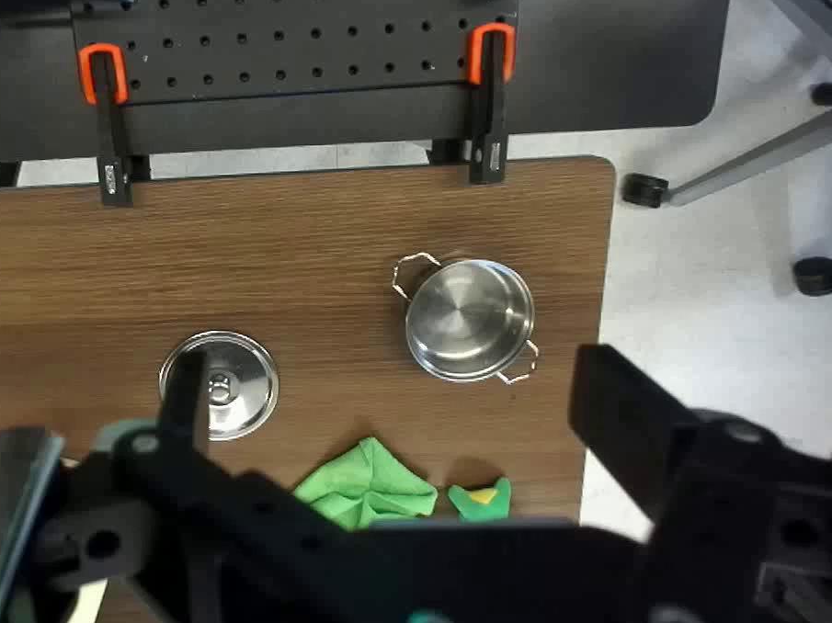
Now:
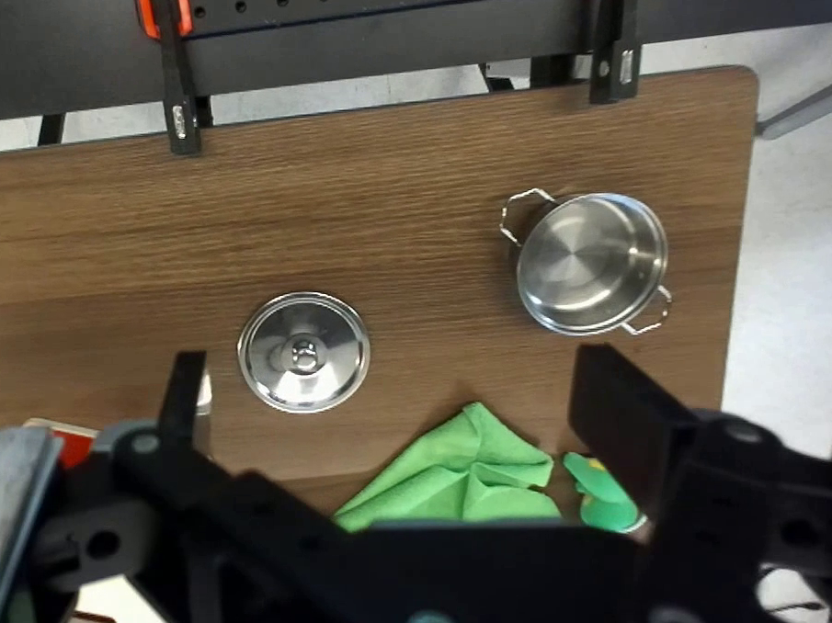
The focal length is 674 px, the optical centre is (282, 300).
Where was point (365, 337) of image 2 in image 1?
[274, 374]
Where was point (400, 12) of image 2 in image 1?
[309, 95]
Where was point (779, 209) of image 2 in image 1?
[688, 269]
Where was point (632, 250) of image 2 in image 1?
[508, 309]
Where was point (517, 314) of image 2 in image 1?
[407, 360]
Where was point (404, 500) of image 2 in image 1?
hidden
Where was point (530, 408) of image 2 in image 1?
[420, 444]
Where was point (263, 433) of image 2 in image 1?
hidden
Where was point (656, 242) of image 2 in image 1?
[526, 304]
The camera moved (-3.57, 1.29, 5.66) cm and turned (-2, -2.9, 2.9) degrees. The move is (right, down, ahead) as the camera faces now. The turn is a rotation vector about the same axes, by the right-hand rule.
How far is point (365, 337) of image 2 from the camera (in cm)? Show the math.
In image 1: (274, 374)
Lens distortion: small
Corrected for the turn = (274, 374) rotated by (2, 2.9, -2.9) degrees = (311, 350)
Parallax in x = 311 − 365 = -54 px
Pixels from centre = 311 − 282 = 29 px
Depth = (focal length × move right − pixels from centre × move ahead) / parallax = (674 × (-3.57) − 29 × 5.66) / (-54) = (-2406.18 − 164.14) / (-54) = -2570.32 / (-54) = 47.6 cm
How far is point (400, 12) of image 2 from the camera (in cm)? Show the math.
In image 1: (309, 95)
Lens distortion: small
Corrected for the turn = (309, 95) rotated by (2, 2.9, -2.9) degrees = (333, 66)
Parallax in x = 333 − 400 = -67 px
Pixels from centre = 333 − 282 = 51 px
Depth = (focal length × move right − pixels from centre × move ahead) / parallax = (674 × (-3.57) − 51 × 5.66) / (-67) = (-2406.18 − 288.66) / (-67) = -2694.84 / (-67) = 40.2 cm
